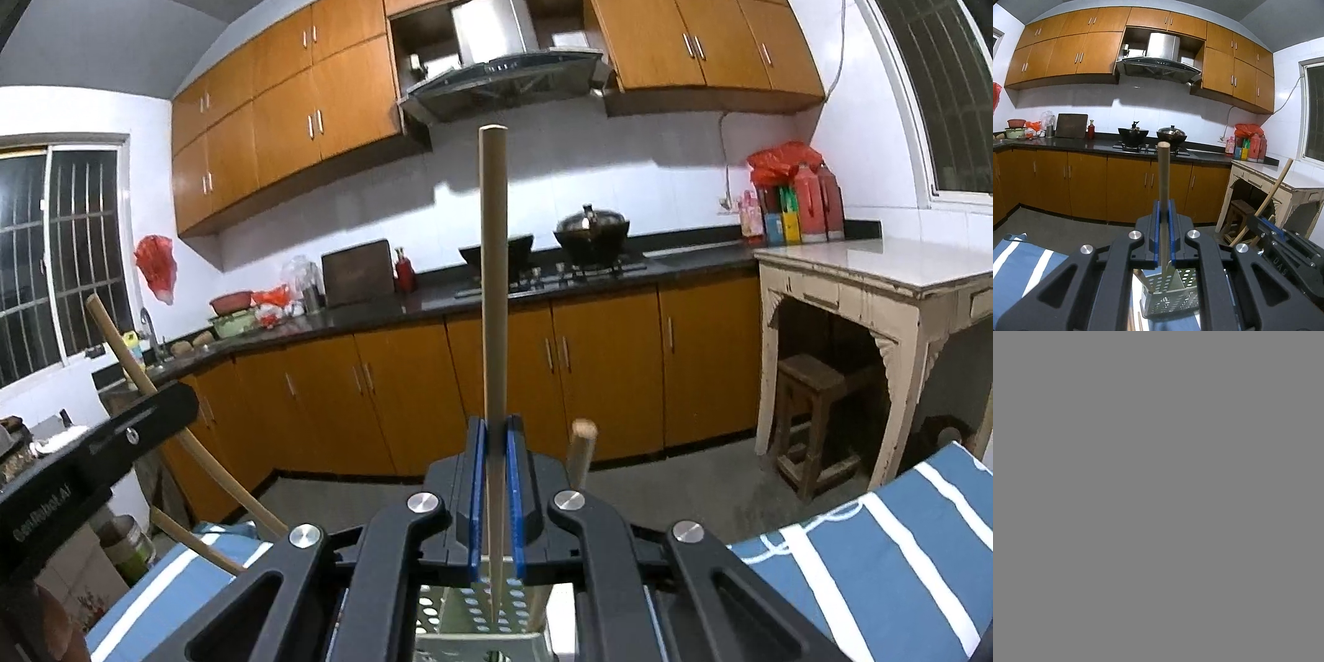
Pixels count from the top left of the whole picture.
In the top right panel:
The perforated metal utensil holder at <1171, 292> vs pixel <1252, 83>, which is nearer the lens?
The perforated metal utensil holder at <1171, 292>

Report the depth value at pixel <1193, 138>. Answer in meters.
1.89 meters

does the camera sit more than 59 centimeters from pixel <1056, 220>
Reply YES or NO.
YES

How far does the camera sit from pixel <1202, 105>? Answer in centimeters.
181 centimeters

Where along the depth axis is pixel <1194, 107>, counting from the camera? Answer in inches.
71 inches

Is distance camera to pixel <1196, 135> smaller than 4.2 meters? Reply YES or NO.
YES

